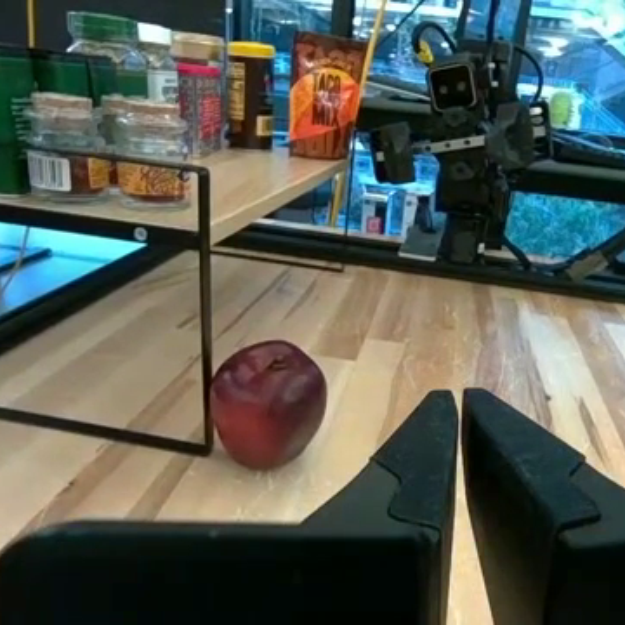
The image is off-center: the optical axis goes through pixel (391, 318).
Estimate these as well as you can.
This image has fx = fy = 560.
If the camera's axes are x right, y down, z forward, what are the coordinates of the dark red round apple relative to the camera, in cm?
(-7.2, 3.7, 33.0)
